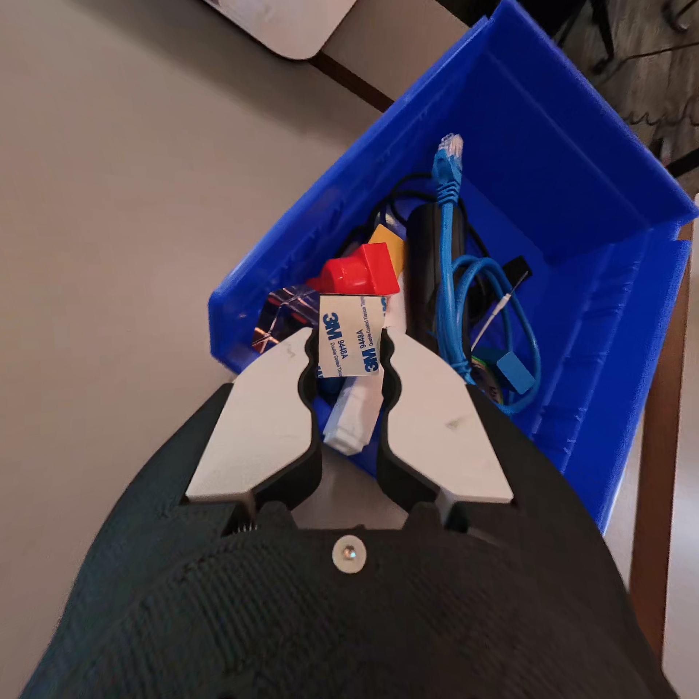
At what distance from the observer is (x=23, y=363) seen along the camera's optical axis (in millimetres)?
169

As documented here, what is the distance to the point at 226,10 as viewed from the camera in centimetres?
23.7

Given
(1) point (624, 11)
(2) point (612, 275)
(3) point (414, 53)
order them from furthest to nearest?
(1) point (624, 11), (3) point (414, 53), (2) point (612, 275)

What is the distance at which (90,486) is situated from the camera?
0.556ft

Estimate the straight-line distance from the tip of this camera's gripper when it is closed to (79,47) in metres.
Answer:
0.284

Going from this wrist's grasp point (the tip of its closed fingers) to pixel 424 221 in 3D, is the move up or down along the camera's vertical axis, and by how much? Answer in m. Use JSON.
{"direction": "up", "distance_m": 0.078}

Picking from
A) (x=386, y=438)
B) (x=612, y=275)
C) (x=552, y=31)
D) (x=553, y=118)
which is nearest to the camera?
(x=386, y=438)

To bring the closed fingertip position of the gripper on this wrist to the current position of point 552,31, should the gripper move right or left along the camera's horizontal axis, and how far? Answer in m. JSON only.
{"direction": "right", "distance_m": 0.878}

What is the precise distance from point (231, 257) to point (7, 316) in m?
0.130

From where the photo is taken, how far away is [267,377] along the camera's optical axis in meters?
0.096

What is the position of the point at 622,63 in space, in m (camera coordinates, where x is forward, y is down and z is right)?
(1.740, -1.699, 1.619)

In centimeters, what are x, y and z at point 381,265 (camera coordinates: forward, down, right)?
(17.4, -5.0, 1.9)

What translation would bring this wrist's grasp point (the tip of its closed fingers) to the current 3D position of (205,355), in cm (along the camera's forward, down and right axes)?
(5.4, 1.2, -9.8)

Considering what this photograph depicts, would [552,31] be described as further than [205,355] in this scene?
Yes

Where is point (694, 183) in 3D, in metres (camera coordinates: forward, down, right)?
(1.805, -1.023, 2.123)

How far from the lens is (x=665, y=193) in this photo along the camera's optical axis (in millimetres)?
222

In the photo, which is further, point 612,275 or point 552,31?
point 552,31

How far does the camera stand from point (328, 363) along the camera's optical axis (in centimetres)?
13.2

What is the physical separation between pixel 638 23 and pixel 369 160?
3198 mm

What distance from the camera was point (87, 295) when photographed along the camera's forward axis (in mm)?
184

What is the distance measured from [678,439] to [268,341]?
42.5 cm

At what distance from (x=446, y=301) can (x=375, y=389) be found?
0.060 metres

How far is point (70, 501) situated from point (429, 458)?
0.688ft

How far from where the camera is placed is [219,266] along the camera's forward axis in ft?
0.692

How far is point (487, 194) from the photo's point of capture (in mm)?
294

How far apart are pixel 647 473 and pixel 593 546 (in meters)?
0.379

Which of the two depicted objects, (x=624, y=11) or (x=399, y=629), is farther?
(x=624, y=11)
